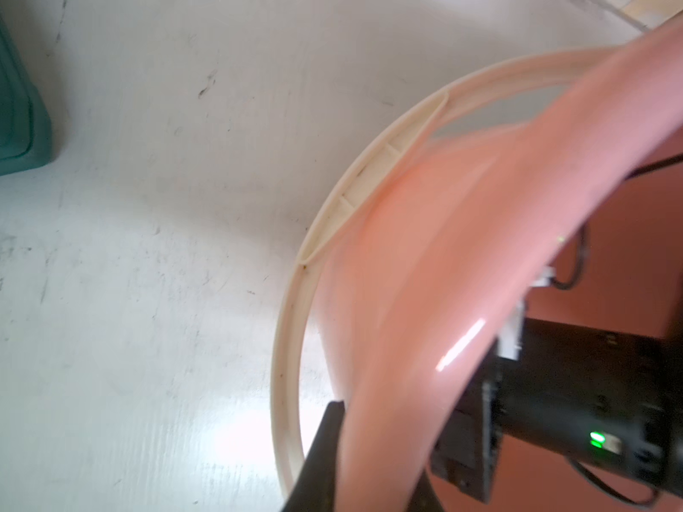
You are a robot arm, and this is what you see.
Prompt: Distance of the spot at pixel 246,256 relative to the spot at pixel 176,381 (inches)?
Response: 4 in

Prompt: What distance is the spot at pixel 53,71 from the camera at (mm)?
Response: 214 mm

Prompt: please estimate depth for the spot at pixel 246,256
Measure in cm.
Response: 24 cm

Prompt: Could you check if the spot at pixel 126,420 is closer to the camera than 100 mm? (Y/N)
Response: N

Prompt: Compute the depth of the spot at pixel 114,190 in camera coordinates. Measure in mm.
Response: 220 mm

